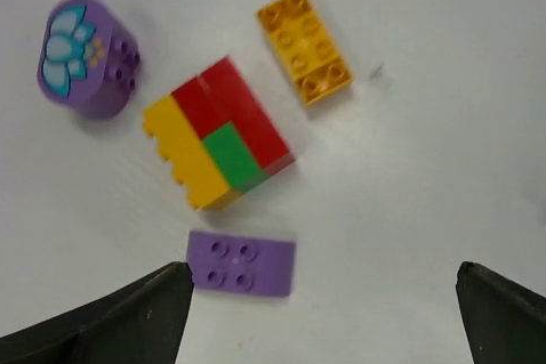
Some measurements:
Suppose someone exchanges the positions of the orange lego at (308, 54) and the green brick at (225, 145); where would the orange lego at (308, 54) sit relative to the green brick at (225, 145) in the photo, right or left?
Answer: Left.
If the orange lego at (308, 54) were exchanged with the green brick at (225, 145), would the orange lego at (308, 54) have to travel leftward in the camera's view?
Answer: Yes.
